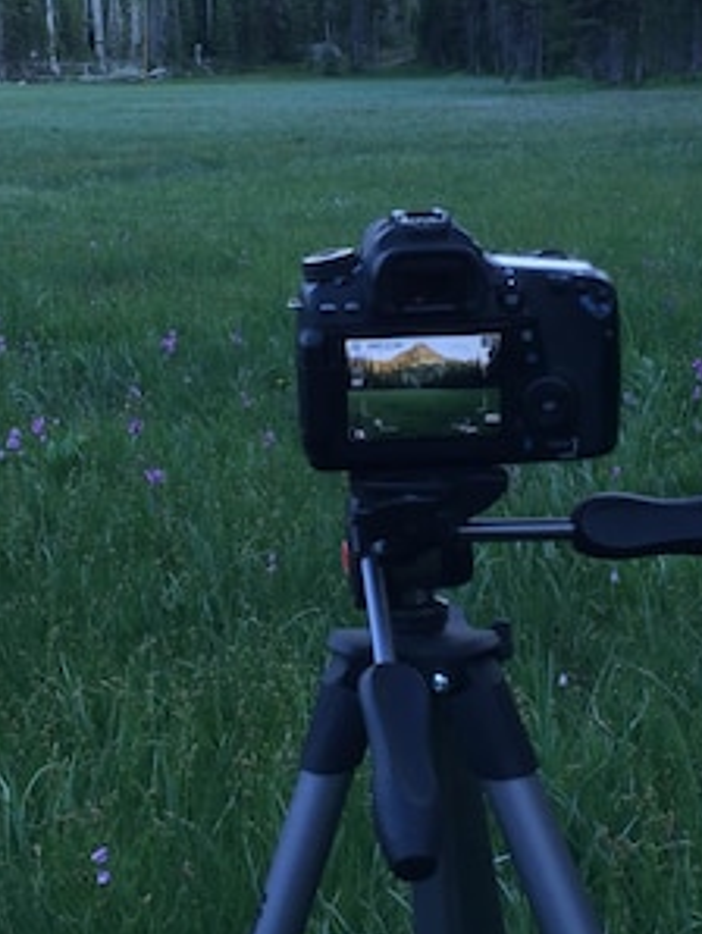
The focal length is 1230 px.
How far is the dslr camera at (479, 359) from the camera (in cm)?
123.0
